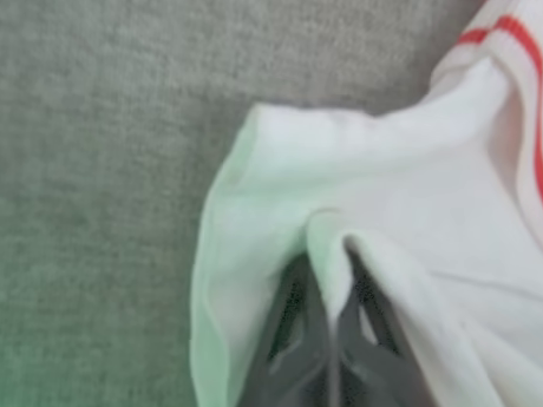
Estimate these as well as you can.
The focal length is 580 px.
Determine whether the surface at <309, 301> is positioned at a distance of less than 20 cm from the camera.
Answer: Yes
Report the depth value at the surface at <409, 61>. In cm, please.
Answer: 9.6 cm
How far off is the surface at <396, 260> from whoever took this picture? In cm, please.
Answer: 8.8 cm
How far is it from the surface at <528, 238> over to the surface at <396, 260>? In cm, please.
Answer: 2.9 cm
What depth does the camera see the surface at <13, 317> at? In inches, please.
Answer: 3.2 in
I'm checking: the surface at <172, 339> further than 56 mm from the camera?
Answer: Yes
